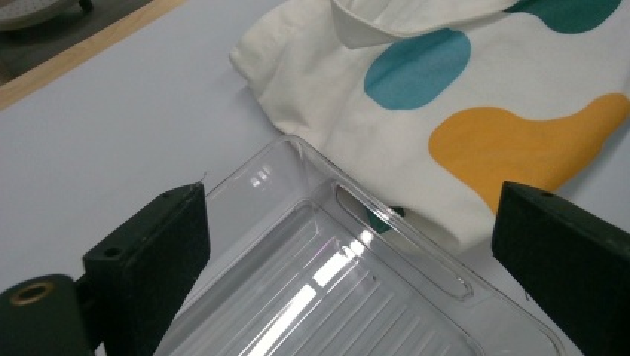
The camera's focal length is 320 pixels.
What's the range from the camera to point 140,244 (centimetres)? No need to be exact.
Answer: 7 centimetres, roughly.
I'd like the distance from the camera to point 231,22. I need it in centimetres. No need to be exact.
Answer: Depth: 36 centimetres.
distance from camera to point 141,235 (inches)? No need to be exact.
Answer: It's 3 inches away.
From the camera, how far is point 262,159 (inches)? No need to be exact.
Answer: Point 262,159 sits about 10 inches away.
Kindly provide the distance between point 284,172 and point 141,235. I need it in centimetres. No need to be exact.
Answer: Somewhere around 19 centimetres.
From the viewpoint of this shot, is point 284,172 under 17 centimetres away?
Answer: nope
